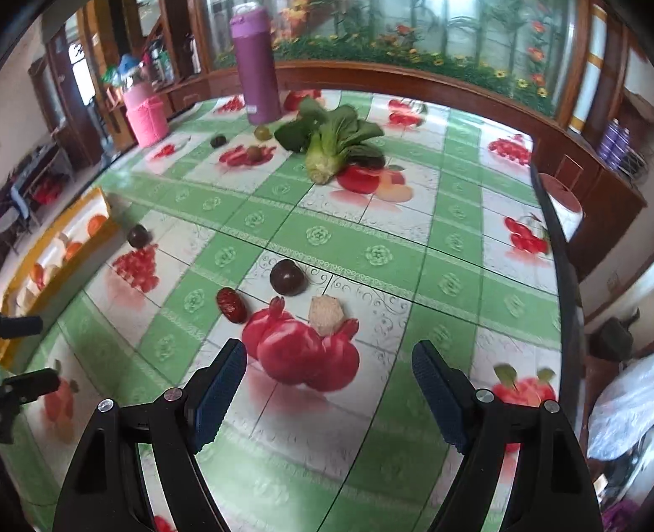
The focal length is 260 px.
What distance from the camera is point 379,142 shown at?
0.34 meters

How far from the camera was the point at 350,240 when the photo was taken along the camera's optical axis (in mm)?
230

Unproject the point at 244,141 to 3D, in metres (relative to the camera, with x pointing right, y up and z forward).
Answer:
(-0.130, 0.197, 0.362)

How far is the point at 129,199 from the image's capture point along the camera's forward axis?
30.0 cm

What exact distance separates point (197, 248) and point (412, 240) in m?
0.20

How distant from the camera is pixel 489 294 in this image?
192mm

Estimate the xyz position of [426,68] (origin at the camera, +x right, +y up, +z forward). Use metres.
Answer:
(0.411, 0.823, 0.779)

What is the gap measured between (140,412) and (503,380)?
21.8 centimetres

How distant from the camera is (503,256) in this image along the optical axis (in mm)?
216

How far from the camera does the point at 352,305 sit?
0.19m

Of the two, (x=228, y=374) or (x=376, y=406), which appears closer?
(x=228, y=374)

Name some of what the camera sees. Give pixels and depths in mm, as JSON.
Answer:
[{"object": "red date", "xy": [231, 305], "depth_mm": 176}]

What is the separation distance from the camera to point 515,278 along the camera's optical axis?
0.20 meters

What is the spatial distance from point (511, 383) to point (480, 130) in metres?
0.37

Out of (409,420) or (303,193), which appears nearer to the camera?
(409,420)

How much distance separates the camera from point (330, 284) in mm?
204

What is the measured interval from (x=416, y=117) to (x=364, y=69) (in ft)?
2.45

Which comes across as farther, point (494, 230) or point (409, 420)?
point (494, 230)
